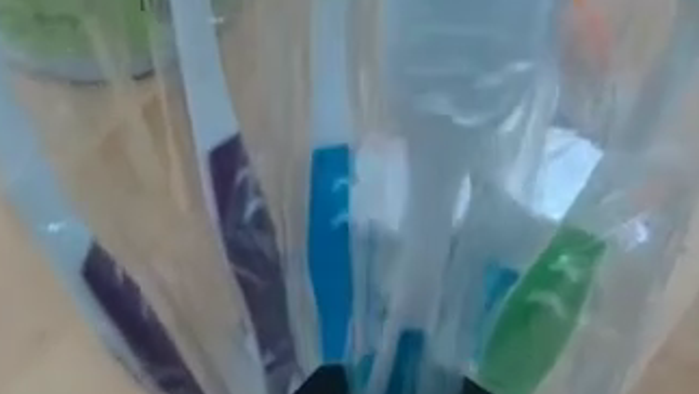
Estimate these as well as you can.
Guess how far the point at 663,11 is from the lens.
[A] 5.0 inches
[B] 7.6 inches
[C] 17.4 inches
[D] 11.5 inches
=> [D] 11.5 inches
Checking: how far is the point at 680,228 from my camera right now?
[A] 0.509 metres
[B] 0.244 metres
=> [B] 0.244 metres
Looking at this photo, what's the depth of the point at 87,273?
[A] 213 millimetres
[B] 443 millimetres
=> [A] 213 millimetres
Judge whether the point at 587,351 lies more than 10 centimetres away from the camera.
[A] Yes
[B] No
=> [A] Yes
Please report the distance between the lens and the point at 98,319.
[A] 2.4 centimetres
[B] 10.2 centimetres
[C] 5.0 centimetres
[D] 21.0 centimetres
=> [D] 21.0 centimetres
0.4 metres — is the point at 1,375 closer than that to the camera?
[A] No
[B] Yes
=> [B] Yes
